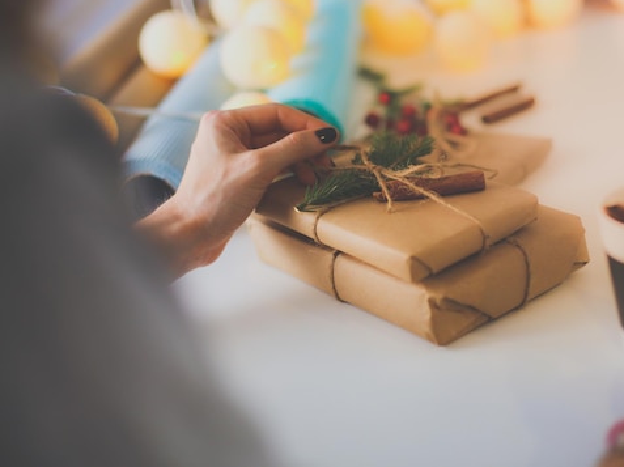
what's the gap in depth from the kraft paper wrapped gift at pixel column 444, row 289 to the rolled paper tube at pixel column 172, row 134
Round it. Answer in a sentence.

The distance from the camera to the rolled paper tube at pixel column 172, row 134 exceeds that to the kraft paper wrapped gift at pixel column 444, row 289 by 23 cm.

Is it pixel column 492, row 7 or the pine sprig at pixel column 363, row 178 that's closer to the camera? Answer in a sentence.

Pixel column 492, row 7 and the pine sprig at pixel column 363, row 178 differ in depth, and the closer of them is the pine sprig at pixel column 363, row 178.

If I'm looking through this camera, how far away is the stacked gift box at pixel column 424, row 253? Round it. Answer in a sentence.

The camera is separated from the stacked gift box at pixel column 424, row 253 by 86 cm.

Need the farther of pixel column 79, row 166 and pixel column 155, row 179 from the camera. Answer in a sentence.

Seen from the camera, of pixel column 79, row 166 and pixel column 155, row 179 the further one is pixel column 155, row 179.

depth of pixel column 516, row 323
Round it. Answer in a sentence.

From the viewpoint of this photo, pixel column 516, row 323 is 91 cm away.

